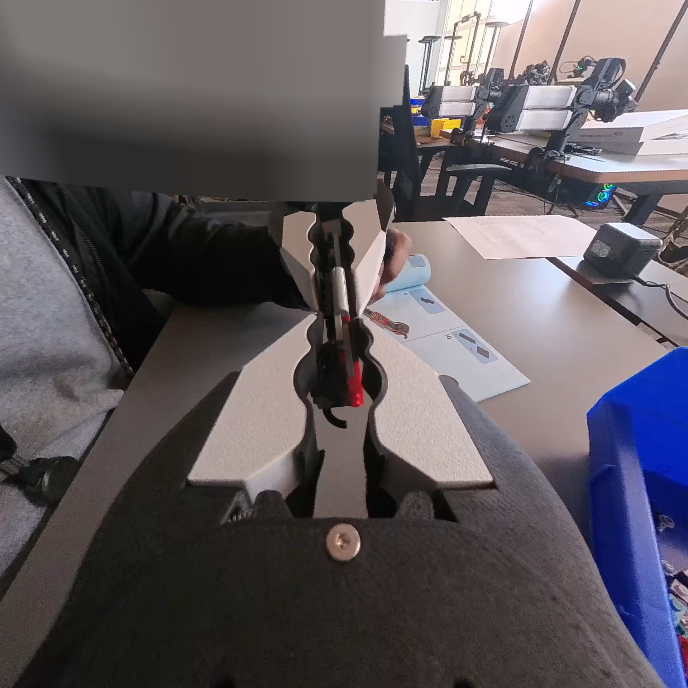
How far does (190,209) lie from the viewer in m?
0.367

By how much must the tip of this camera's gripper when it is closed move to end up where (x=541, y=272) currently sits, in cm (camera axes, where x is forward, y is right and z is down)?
(30.5, 31.5, -9.9)

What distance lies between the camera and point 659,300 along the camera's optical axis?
400mm

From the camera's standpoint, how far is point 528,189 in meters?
1.179

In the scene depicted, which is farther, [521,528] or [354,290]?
[354,290]

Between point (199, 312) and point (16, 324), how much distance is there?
19.4 cm

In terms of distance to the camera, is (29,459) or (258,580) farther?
(29,459)

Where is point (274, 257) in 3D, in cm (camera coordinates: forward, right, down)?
(33.1, -7.9, -9.9)

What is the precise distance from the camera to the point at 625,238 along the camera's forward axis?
415mm

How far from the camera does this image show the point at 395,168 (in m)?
1.457

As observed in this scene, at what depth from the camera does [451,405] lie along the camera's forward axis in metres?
0.085

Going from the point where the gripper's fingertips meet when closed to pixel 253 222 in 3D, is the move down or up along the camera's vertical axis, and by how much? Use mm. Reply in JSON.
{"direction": "up", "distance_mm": 392}

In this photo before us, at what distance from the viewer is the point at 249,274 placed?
13.58 inches

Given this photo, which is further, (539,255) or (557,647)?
(539,255)

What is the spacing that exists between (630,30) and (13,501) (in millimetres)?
5516

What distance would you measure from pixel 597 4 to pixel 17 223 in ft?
18.638

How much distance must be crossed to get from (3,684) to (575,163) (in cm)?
154.2

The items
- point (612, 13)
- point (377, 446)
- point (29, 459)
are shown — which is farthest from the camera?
point (612, 13)

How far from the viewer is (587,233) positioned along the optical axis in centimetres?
57.4

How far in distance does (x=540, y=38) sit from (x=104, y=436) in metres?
5.554

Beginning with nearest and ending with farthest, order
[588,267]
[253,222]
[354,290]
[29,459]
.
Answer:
[354,290], [29,459], [588,267], [253,222]

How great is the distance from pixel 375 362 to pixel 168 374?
273 millimetres

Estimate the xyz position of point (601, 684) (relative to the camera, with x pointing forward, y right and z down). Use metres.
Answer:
(0.038, 0.034, 0.044)

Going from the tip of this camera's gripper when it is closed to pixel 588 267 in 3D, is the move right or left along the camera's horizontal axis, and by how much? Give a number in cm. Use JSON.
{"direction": "right", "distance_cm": 39.9}

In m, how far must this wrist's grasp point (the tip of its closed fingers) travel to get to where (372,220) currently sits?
0.081

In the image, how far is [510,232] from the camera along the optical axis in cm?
57.7

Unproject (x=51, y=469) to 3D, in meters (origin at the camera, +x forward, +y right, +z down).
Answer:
(0.197, -0.200, 0.086)
